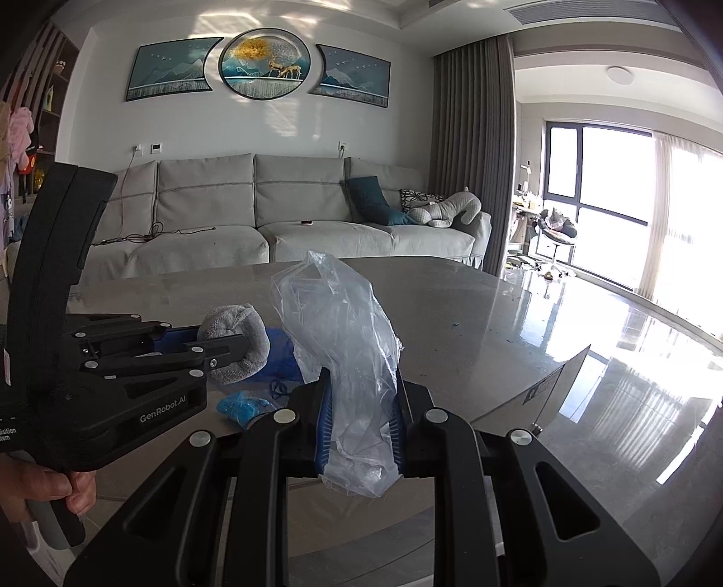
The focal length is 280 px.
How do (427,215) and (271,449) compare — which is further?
(427,215)

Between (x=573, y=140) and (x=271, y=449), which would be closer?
(x=271, y=449)

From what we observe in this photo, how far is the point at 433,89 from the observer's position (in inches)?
91.52

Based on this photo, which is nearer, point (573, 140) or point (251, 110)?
point (251, 110)

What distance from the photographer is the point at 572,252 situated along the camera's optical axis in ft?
9.639

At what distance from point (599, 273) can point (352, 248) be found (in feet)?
11.053

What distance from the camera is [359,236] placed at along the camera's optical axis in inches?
59.84

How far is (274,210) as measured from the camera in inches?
70.10

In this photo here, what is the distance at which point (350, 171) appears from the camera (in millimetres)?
2037

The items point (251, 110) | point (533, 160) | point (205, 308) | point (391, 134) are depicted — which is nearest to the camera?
point (205, 308)

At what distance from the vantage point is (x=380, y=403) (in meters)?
0.108

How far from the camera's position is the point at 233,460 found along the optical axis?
0.060 m

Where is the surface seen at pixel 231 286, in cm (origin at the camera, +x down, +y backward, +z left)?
(-1.6, -57.5, 29.0)

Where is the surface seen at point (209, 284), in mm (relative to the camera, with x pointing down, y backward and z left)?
(-23, -582, 354)

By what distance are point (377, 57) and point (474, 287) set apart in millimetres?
2570

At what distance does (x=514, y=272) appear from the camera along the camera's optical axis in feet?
9.023

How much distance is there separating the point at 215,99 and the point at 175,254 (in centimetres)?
140.6

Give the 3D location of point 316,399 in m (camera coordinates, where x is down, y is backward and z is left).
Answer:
(0.035, -0.086, 0.015)

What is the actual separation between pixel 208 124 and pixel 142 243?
3.698 ft

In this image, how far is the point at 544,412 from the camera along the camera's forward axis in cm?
41.6

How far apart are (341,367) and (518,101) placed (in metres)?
4.716

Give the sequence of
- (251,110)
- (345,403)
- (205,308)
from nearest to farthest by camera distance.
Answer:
(345,403)
(205,308)
(251,110)

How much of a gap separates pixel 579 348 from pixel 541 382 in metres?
0.175
